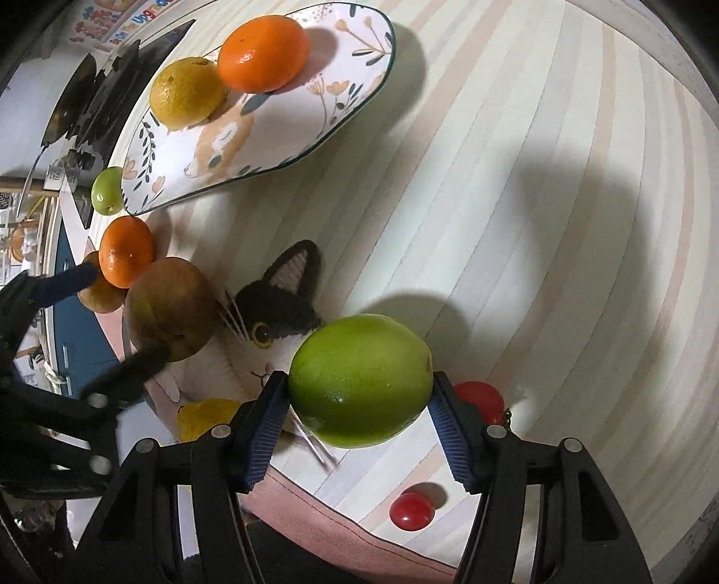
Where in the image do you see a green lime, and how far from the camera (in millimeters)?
(362, 381), 88 millimeters

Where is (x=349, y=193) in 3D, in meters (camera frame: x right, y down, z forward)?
(-0.004, -0.060, 0.140)

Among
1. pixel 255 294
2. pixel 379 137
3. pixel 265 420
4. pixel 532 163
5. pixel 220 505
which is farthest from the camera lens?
pixel 255 294

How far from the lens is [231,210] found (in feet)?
0.54

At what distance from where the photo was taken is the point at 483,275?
12.1cm

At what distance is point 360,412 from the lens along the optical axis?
8.7 cm

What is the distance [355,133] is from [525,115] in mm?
99

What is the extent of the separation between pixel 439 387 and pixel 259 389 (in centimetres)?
11.9

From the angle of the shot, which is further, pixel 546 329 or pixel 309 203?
pixel 309 203

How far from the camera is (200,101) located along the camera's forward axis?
133 millimetres

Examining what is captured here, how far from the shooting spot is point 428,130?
123 mm

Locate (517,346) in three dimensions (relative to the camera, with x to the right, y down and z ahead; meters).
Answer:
(0.077, 0.020, 0.118)

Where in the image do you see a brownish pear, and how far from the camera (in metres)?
(173, 310), 0.126 metres

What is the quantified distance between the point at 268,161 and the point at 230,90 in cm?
11.4

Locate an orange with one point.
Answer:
(264,53)

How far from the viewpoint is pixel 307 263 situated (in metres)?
0.15

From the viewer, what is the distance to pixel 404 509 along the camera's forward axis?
0.12 meters

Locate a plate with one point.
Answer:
[351, 86]

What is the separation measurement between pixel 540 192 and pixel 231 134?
199 mm

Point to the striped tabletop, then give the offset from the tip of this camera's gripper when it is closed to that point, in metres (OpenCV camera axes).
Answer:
[562,225], offset (0.100, -0.076, -0.023)

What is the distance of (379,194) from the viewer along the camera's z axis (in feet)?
0.44

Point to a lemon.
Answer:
[189,90]

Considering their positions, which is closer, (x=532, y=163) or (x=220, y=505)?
(x=220, y=505)
